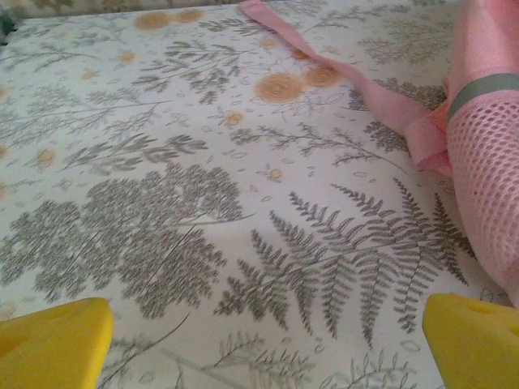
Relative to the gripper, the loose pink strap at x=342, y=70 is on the right.
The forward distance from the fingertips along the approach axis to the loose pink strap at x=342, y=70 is 8.8 inches.
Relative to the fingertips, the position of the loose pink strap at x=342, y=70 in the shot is higher.
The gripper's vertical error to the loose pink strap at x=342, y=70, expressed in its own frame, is 2.0 inches up.
